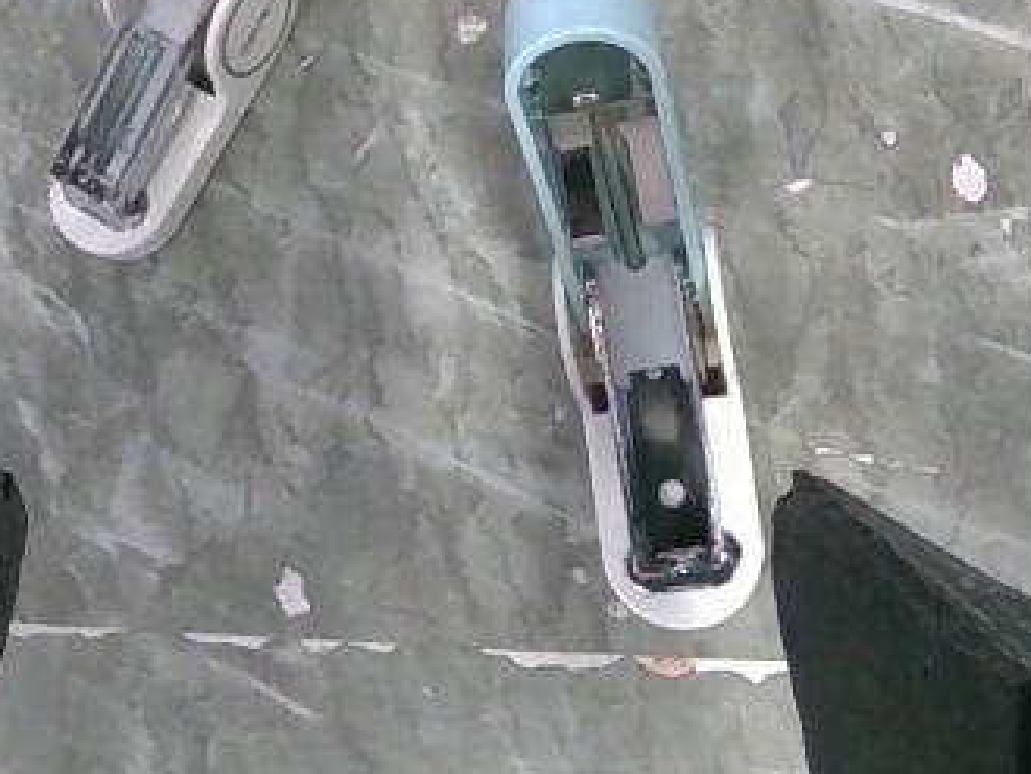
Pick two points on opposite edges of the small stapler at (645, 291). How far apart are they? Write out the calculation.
True span ≈ 2.8 cm
Edges: (557, 310), (722, 276)
Span in pixels = √((722 − 557)² + (310 − 276)²) = 168 px
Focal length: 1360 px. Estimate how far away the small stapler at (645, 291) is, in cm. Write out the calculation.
Distance = focal length × true span / span in pixels = 1360 × 2.8 / 168 = 22.7 cm
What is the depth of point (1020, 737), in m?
0.085
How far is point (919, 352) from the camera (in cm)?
23.2
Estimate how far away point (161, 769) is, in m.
0.256
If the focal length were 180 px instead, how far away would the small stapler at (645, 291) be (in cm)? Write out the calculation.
Distance = focal length × true span / span in pixels = 180 × 2.8 / 168 = 3.0 cm
